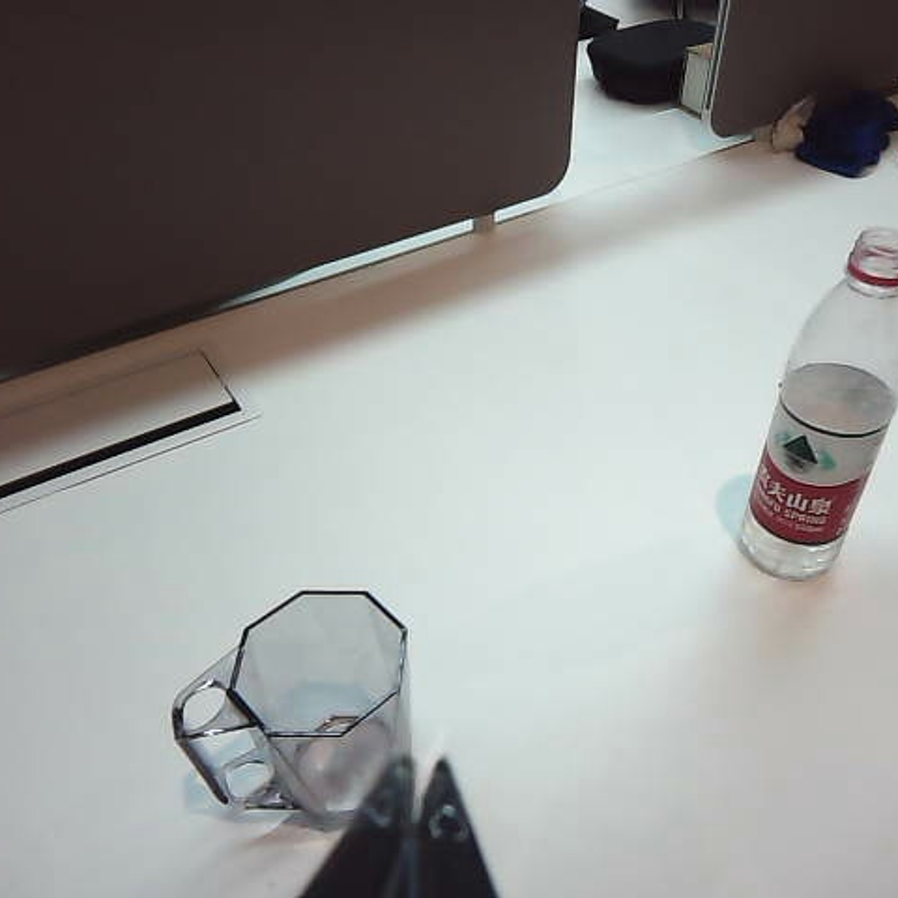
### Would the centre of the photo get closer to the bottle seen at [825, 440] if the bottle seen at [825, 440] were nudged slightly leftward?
Yes

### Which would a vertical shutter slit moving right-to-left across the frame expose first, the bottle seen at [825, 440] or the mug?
The bottle

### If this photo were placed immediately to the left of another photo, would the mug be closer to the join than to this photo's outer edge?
No

